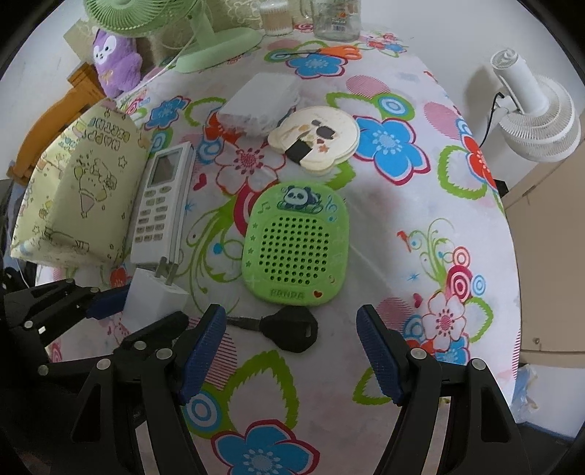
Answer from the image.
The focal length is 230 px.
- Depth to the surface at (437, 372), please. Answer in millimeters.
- Somewhere near 59 millimeters.
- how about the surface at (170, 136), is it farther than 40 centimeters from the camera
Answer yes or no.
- no
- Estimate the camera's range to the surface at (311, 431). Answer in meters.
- Depth: 0.124 meters.
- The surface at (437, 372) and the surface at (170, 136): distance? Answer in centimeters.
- approx 31.3 centimeters
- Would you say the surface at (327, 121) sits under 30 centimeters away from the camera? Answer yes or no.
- yes
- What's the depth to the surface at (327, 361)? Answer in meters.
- The depth is 0.138 meters.
